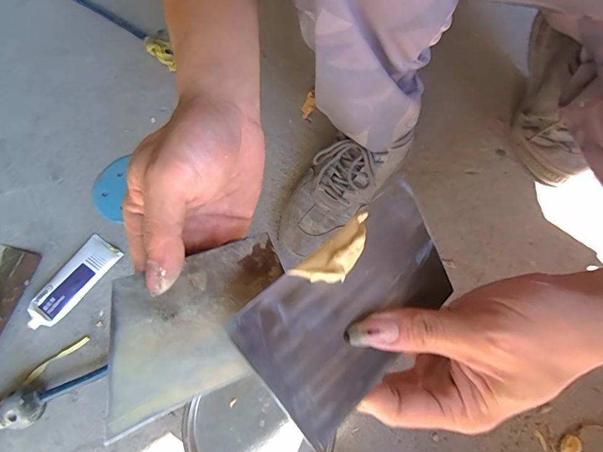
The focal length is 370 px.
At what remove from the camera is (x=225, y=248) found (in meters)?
0.224

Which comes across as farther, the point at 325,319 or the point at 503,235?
the point at 503,235

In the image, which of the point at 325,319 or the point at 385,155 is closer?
the point at 325,319

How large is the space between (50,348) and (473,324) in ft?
1.700

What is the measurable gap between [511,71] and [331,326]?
0.590 m

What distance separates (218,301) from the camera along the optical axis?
0.210m

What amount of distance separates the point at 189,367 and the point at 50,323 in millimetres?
393

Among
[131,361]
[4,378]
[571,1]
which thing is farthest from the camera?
[4,378]

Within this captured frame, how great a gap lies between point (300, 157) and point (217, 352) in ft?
1.378

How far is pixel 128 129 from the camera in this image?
59.5 centimetres

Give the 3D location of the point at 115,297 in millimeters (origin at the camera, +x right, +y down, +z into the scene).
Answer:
(-98, 38, 188)

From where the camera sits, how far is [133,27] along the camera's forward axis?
66.2 centimetres

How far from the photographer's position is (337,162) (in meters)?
0.489

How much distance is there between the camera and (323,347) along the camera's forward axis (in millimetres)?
194

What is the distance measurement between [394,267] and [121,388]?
15.9 cm

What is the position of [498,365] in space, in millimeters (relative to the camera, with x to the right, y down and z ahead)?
(94, 67, 187)

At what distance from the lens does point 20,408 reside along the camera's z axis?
1.346ft

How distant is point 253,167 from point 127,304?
0.373 ft

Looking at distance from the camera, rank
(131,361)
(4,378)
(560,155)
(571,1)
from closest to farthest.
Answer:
(131,361)
(571,1)
(4,378)
(560,155)

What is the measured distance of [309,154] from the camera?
0.581m

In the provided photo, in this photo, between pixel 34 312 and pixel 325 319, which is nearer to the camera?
pixel 325 319

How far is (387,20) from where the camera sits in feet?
0.853

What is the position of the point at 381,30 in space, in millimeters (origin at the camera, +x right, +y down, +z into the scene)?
(56, -139, 271)
